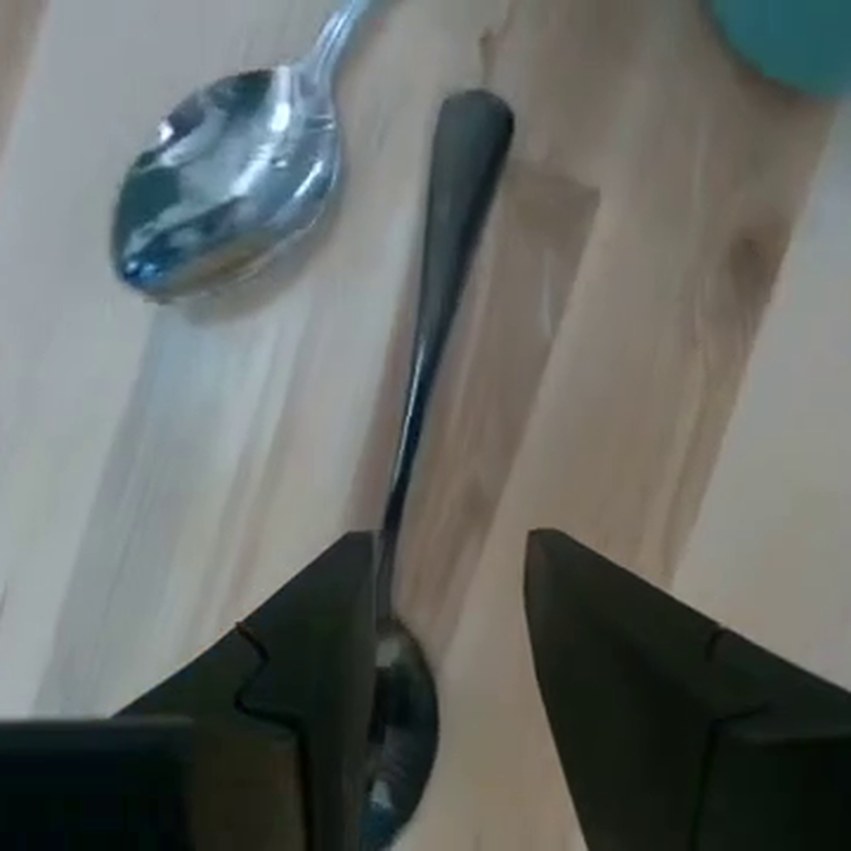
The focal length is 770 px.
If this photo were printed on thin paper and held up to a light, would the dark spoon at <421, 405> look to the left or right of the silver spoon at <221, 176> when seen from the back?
left

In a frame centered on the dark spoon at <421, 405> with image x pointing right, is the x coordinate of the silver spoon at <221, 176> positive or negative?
negative

